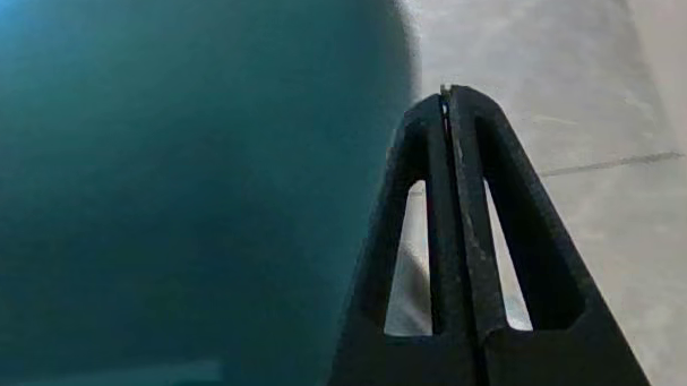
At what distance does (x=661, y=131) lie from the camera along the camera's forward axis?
2.851ft

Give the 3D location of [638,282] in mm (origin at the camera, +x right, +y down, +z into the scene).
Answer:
(319, 96, 774)

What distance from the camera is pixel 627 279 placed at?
0.781 metres

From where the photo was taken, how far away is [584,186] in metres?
0.862

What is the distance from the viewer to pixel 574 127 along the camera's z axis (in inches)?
36.05

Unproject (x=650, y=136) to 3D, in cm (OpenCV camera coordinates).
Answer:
(37.9, -6.9, 87.4)

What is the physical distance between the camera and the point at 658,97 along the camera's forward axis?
2.965ft

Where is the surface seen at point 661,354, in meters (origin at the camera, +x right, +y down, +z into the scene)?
(0.320, 0.162, 0.724)

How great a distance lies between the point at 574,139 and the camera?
904mm

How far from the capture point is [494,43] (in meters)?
1.046

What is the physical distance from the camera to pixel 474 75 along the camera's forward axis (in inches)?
40.11

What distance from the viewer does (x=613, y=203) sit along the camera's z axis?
836 mm
